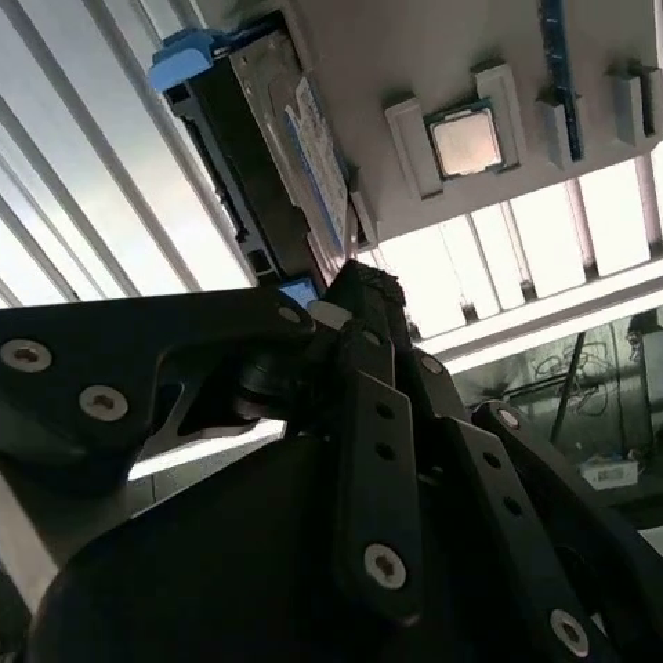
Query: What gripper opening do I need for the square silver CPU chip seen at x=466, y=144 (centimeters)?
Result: The real-world width of the square silver CPU chip seen at x=466, y=144 is close to 3.1 cm.
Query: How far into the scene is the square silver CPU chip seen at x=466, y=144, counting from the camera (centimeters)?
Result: From where the picture was taken, the square silver CPU chip seen at x=466, y=144 is about 28.9 cm away.
